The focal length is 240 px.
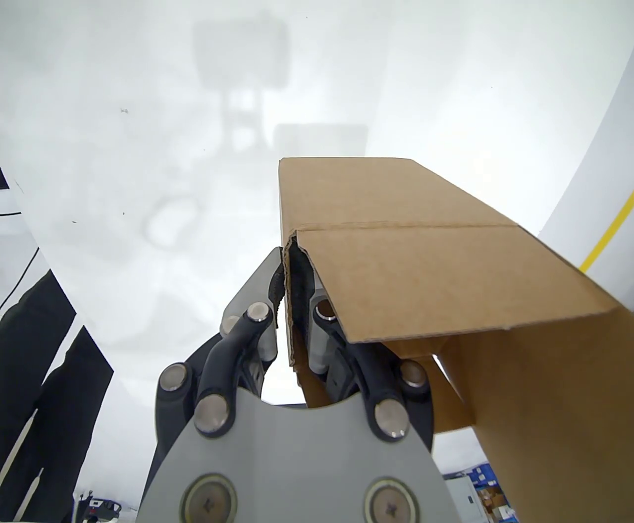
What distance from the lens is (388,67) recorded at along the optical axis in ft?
0.598

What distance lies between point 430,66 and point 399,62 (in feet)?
0.090

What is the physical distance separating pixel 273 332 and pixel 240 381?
0.068 ft

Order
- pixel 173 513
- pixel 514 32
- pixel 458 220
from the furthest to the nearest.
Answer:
pixel 514 32 → pixel 458 220 → pixel 173 513

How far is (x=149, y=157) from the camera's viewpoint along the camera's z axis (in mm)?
207

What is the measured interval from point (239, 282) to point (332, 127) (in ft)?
0.657

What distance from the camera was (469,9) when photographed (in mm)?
160

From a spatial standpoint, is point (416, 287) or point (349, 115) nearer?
point (416, 287)

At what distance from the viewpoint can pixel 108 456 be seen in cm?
250.3

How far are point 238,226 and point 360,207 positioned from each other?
17.2 centimetres

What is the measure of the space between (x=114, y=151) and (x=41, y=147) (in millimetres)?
63

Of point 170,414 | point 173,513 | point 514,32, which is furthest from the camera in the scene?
point 514,32

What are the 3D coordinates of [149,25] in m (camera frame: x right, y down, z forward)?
(-0.108, -0.163, 0.155)

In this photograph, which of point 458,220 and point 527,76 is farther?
point 527,76

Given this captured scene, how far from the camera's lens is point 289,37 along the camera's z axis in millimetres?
168

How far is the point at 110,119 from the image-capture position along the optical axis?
0.187 metres

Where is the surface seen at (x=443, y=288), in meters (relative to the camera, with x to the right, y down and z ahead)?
(0.045, 0.011, 0.075)

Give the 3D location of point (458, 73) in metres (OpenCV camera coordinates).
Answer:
(0.132, -0.153, 0.186)

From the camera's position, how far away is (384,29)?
0.549ft

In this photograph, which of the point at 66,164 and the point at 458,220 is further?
the point at 66,164

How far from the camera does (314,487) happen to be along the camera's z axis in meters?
0.048

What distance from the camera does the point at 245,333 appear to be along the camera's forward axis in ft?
0.264

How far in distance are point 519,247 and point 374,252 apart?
65mm
